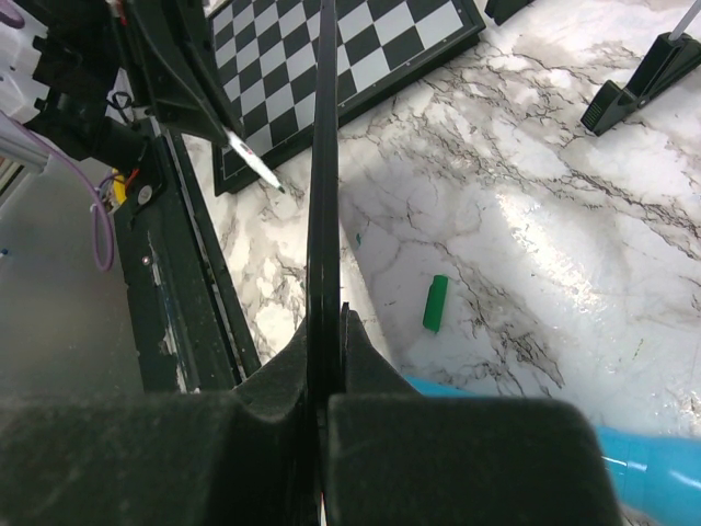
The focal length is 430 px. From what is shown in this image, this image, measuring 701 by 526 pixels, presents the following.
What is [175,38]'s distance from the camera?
34.6 centimetres

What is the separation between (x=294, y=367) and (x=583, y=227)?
25.8 cm

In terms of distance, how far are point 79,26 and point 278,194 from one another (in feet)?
0.74

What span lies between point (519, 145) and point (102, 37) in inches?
15.01

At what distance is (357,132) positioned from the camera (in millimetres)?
419

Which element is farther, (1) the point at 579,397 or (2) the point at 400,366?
(2) the point at 400,366

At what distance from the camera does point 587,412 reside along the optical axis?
25.5cm

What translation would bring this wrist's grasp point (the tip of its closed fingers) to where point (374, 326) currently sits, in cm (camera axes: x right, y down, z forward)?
(2.3, 2.9, 19.9)

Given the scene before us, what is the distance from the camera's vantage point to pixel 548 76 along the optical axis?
1.084ft

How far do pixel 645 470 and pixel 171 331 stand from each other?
0.44m

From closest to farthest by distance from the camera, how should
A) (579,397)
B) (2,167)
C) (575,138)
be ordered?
(579,397) → (575,138) → (2,167)

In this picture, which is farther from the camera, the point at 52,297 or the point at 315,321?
the point at 52,297

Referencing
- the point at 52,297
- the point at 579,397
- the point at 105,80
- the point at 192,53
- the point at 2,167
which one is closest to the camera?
the point at 579,397

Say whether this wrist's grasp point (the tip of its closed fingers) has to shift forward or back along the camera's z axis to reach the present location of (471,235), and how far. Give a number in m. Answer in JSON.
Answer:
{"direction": "forward", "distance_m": 0.178}

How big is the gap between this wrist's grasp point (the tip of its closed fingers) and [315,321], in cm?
5.3

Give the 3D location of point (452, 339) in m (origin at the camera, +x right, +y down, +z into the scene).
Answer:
(0.072, 0.053, 0.312)

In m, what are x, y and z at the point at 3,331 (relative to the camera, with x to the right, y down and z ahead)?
(-0.587, 0.111, 0.714)

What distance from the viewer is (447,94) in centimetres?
37.6

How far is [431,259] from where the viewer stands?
1.112 ft

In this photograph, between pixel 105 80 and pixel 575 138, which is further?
pixel 105 80

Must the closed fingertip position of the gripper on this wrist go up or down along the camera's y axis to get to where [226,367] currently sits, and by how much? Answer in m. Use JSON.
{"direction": "down", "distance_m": 0.081}

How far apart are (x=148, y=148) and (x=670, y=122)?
60.7 centimetres

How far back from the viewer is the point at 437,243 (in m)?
0.34

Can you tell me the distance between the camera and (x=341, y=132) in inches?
16.95

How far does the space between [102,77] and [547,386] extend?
0.49 metres

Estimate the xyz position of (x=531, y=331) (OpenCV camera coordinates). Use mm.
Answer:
(118, 44, 285)

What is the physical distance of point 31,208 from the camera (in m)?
0.81
